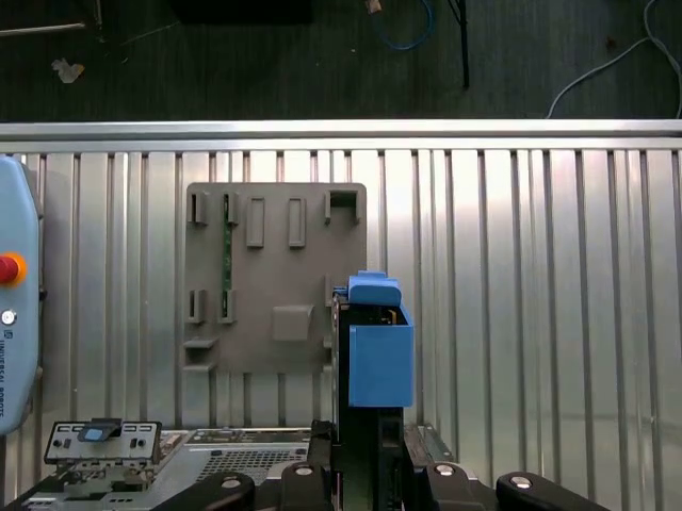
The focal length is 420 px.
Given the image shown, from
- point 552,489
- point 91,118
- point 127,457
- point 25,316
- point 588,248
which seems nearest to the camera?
point 552,489

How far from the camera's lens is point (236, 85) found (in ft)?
4.300

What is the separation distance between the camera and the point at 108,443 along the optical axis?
346 millimetres

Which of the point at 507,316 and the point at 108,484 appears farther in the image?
the point at 507,316

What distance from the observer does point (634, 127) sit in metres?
0.502

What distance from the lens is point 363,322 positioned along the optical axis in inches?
5.42

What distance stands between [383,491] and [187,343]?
1.172ft

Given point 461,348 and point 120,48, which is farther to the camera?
point 120,48

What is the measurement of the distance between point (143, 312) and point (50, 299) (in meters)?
0.108

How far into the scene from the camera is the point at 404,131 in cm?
49.5

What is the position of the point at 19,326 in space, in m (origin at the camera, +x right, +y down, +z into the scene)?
(-0.335, 0.069, 0.434)

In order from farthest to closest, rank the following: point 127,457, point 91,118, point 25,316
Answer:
point 91,118, point 25,316, point 127,457

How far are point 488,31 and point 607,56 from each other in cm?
40.3

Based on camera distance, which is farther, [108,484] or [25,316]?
[25,316]

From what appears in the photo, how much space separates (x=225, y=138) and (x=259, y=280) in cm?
17.3

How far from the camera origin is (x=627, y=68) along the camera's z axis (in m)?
1.362

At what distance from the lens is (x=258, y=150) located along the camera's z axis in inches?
19.36

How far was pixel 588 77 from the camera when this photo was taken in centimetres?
135.5

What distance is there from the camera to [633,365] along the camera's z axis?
0.492 meters

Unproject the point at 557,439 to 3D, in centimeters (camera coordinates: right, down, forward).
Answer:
(25.3, 20.9, 48.8)

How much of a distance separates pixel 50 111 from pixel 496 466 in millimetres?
1524

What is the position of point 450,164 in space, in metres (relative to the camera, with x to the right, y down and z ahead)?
(0.130, -0.115, 0.502)

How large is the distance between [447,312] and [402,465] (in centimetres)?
37.7
